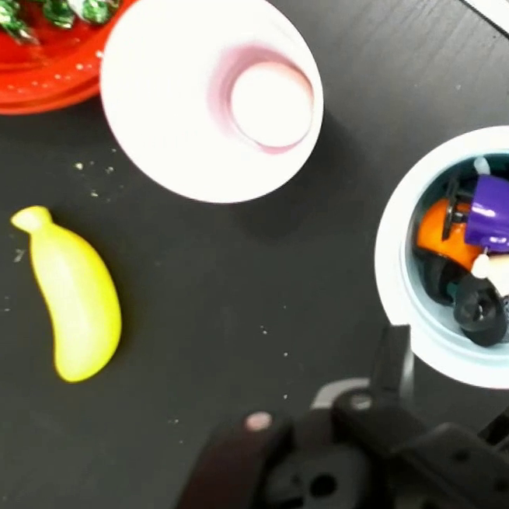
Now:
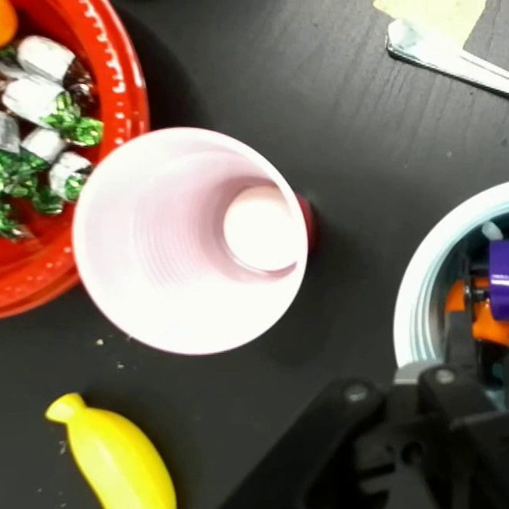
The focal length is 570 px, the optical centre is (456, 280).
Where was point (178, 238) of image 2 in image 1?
[190, 88]
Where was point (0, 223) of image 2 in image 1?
[8, 19]
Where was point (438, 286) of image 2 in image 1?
[425, 201]
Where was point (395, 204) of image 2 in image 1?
[396, 118]
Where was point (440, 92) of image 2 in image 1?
[466, 26]
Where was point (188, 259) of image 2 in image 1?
[195, 111]
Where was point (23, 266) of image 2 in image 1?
[28, 69]
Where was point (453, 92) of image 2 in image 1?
[478, 30]
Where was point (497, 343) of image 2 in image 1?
[460, 264]
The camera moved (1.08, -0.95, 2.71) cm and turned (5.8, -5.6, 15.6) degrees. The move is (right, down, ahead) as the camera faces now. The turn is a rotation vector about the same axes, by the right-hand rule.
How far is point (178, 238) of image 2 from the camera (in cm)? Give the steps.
In image 1: (190, 88)
Lens distortion: small
With the camera's turn undone = (190, 88) rotated by (-5.8, 5.6, -15.6) degrees = (228, 222)
Shift in x = 228 - 178 = 50 px
Pixels from centre = 228 - 456 = -228 px
Depth = (focal length * move right - pixels from centre * move ahead) / shift = (570 * 1.08 - (-228) * 2.71) / 50 = (615.6 - (-617.88)) / 50 = 1233.48 / 50 = 24.7 cm
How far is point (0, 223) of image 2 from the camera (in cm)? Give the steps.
In image 1: (8, 19)
Lens distortion: small
With the camera's turn undone = (8, 19) rotated by (-5.8, 5.6, -15.6) degrees = (63, 209)
Shift in x = 63 - 0 = 63 px
Pixels from centre = 63 - 456 = -393 px
Depth = (focal length * move right - pixels from centre * move ahead) / shift = (570 * 1.08 - (-393) * 2.71) / 63 = (615.6 - (-1065.03)) / 63 = 1680.63 / 63 = 26.7 cm
